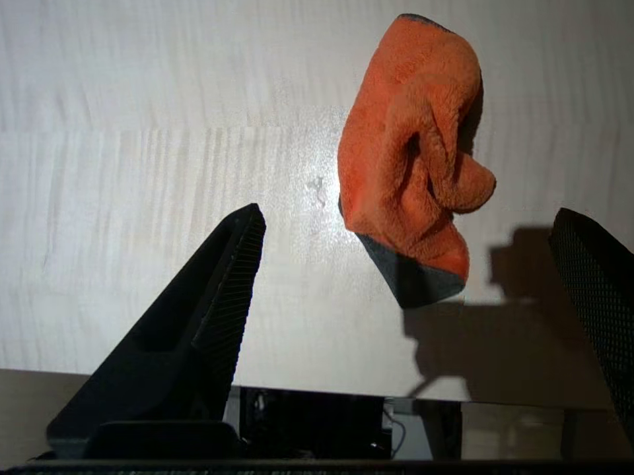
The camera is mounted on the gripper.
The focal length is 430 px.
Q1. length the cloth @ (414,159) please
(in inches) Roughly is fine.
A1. About 7 in.

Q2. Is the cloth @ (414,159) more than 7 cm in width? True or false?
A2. True.

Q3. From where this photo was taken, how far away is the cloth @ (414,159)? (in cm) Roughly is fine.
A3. About 25 cm.

